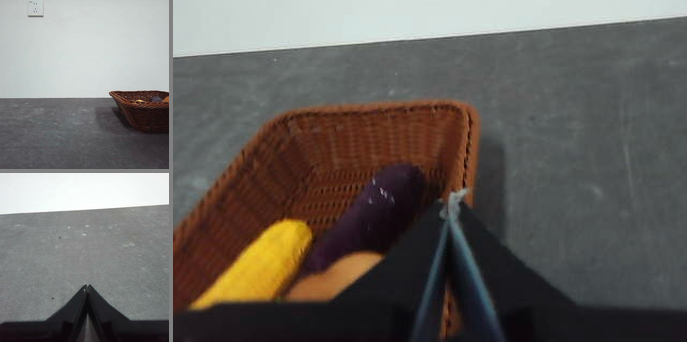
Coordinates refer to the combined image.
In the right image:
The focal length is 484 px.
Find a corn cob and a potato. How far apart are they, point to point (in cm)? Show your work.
Corn cob: at (258, 265), depth ≈ 30.1 cm
Potato: at (335, 274), depth ≈ 26.4 cm
Gap across the image ≈ 5.7 cm
Depth gap = 30.1 - 26.4 = 3.7 cm
Distance = √(gap across the image² + depth gap²) = √(5.7² + 3.7²) = 6.8 cm
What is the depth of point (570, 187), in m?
0.42
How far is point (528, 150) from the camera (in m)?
0.47
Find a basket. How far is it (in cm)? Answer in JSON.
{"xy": [371, 129], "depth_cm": 44.7}
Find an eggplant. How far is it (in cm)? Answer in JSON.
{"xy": [371, 208], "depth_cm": 34.0}
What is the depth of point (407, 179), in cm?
36.8
